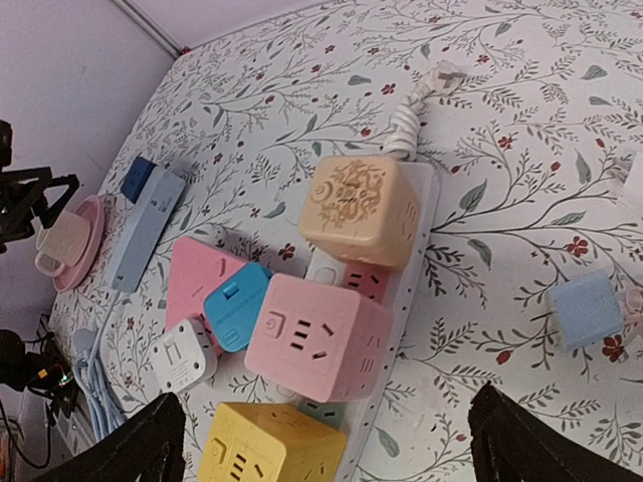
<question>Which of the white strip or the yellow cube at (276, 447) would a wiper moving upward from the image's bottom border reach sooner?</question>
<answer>the yellow cube</answer>
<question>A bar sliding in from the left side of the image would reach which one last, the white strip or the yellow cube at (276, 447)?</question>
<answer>the white strip</answer>
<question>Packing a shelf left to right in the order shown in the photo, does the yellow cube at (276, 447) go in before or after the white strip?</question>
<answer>before</answer>
